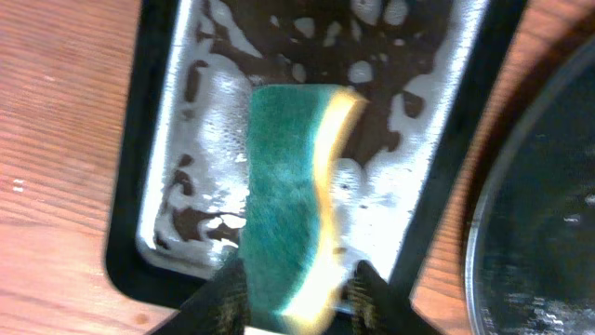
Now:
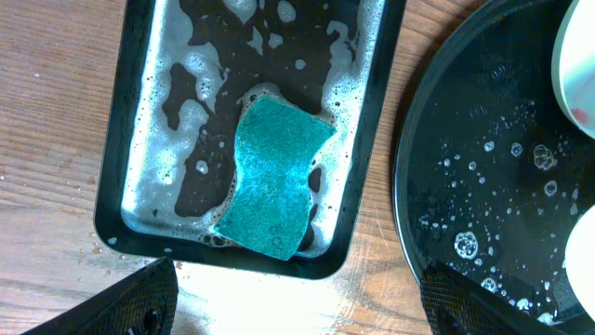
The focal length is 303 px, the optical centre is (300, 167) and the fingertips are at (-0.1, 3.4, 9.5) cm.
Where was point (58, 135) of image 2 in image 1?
[73, 148]
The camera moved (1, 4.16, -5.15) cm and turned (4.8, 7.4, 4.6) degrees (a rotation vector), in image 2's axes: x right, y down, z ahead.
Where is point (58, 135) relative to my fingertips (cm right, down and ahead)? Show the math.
In image 1: (73, 148)
Lens distortion: small
Corrected for the turn = (73, 148) rotated by (-4.8, -7.4, -4.6) degrees = (5, 195)
Parallax in y = 195 − 135 = 60 px
Pixels from centre = 195 − 167 = 28 px
Depth = (focal length × move down − pixels from centre × move ahead) ÷ parallax = (303 × 4.16 − 28 × (-5.15)) ÷ 60 = (1260.48 − (-144.2)) ÷ 60 = 1404.68 ÷ 60 = 23.4 cm
Right of the camera ≈ -19.0 cm
Down from the camera ≈ -2.5 cm
From the fingertips = (right, down, depth) − fingertips = (-19.0, -2.5, 23.4) − (-0.1, 3.4, 9.5) = (-18.9, -5.9, 13.9) cm
Would the fingertips close on that exact spot? no
